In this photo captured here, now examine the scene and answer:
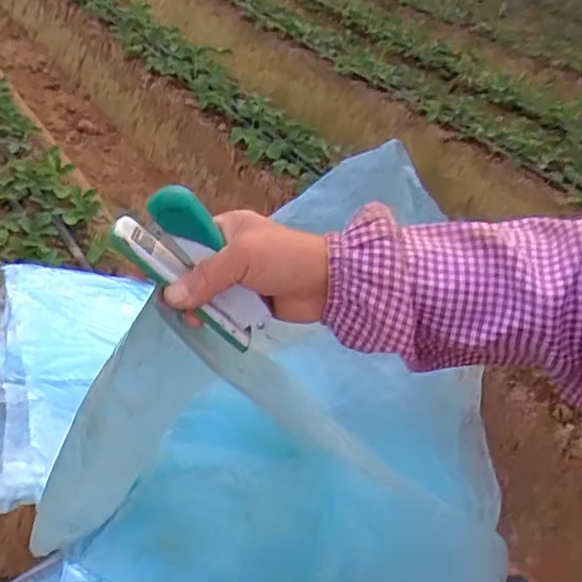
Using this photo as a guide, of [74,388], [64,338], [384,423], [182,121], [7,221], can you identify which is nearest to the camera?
[384,423]

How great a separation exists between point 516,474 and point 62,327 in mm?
978

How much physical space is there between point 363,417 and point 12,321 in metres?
0.667

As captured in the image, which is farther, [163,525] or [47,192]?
[47,192]

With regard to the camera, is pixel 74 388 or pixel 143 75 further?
pixel 143 75

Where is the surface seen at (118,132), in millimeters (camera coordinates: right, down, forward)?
(-740, -681, 2605)

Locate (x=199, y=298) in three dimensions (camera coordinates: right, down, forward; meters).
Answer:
(-0.060, 0.005, 0.398)

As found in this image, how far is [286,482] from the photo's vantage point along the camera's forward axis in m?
0.857

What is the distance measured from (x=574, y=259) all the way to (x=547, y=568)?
40.81 inches

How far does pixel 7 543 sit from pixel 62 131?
6.455 ft

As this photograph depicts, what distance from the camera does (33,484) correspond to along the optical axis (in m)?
0.873

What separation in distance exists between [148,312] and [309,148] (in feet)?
5.402

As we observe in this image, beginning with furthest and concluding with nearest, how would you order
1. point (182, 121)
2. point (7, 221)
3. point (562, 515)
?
point (182, 121) → point (7, 221) → point (562, 515)

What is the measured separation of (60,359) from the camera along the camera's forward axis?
3.367ft

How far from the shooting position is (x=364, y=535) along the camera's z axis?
80.8 centimetres

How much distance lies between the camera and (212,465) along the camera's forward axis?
906 mm

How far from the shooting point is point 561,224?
0.397m

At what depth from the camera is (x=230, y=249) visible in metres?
0.397

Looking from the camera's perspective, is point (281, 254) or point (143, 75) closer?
point (281, 254)

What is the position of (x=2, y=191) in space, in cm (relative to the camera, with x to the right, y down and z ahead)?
(-76.8, -26.5, 161.9)

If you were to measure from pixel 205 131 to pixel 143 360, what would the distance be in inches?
73.43

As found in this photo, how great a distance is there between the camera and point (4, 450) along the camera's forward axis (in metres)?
0.937

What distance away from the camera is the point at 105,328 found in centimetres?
111.1
